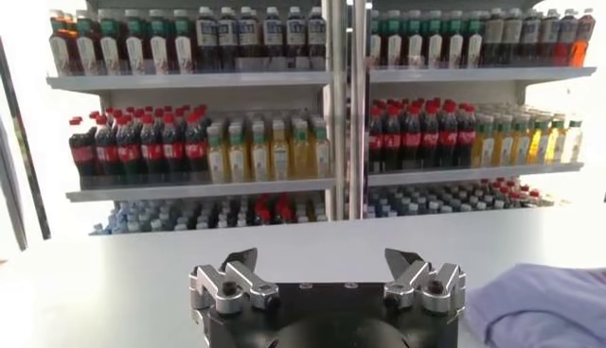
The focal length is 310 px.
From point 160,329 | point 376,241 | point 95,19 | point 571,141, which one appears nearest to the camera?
point 160,329

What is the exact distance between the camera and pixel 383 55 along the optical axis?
1094 mm

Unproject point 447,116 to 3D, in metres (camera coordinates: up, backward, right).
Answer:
(0.220, -1.130, 0.516)

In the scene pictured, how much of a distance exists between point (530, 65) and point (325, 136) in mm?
827

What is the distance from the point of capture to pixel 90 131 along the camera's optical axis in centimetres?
102.4

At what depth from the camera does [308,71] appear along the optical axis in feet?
3.34

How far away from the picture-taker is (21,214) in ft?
5.38

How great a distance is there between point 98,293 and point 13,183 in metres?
1.73

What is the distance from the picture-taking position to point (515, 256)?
0.47 metres

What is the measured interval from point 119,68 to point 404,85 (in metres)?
1.13

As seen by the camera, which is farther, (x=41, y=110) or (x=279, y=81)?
(x=41, y=110)

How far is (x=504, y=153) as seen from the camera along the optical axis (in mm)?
1176

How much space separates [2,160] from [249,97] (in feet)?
4.35

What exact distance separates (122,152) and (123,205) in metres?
0.36

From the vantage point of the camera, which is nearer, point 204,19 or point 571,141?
point 204,19

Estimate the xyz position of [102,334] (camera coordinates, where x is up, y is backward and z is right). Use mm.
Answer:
(-171, -335, -222)

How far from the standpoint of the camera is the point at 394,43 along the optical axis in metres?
1.06

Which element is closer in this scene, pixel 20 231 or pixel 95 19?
pixel 95 19

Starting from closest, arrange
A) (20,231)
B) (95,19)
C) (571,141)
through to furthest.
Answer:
(95,19) → (571,141) → (20,231)

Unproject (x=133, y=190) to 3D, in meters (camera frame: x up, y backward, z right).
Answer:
(-0.045, -1.026, -0.574)

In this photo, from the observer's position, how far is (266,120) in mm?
1149

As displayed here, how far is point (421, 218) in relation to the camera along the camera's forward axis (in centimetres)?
58.7

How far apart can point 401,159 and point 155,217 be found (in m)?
0.95
